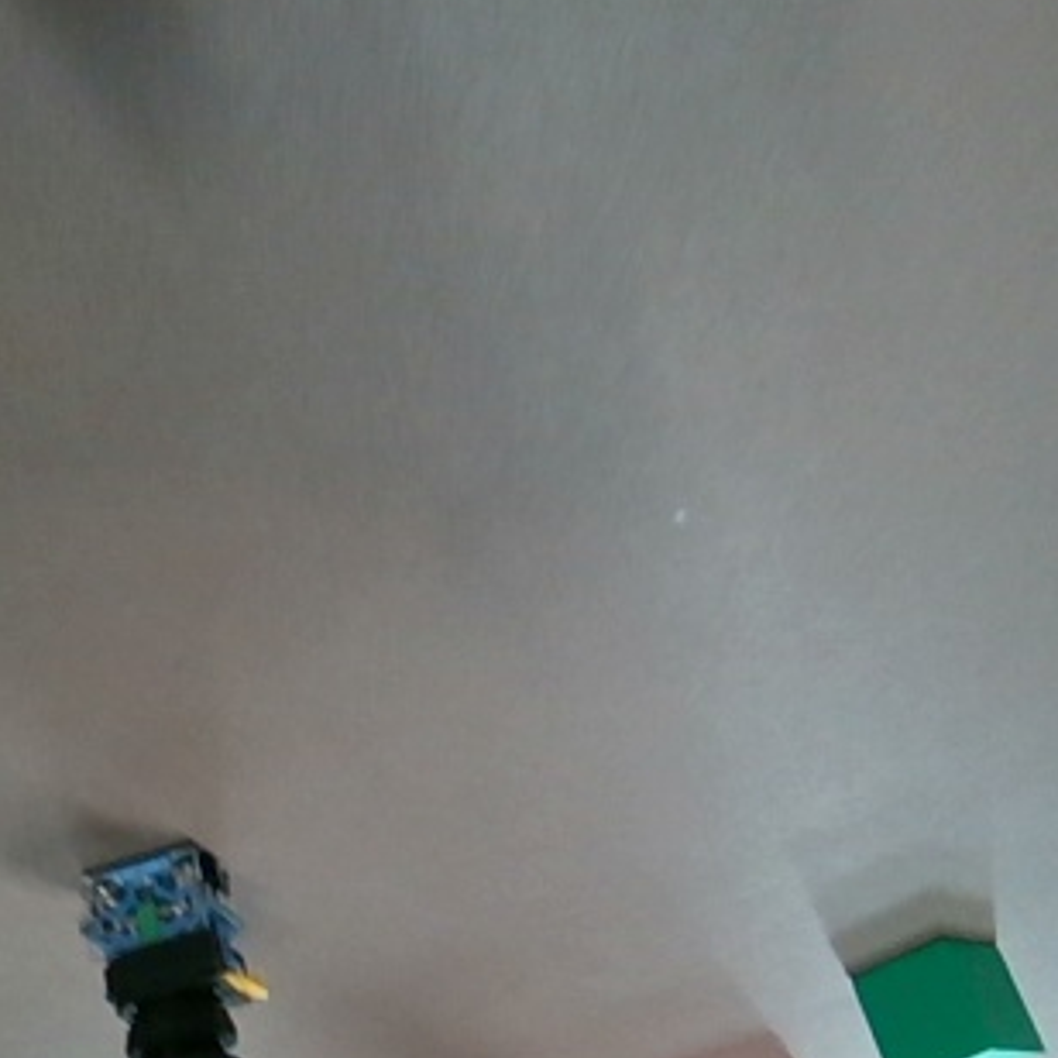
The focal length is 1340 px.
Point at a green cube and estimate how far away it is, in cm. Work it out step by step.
Pixel: (946, 1008)
Endpoints: (879, 1043), (1014, 983)
Span in pixels = sqrt((1014 - 879)^2 + (1043 - 983)^2) = 148 px
True span: about 6.3 cm
Distance = focal length * true span / span in pixels = 1340 * 6.3 / 148 = 57.0 cm
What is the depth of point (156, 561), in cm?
24.3
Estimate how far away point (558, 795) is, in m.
0.367
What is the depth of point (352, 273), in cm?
19.3
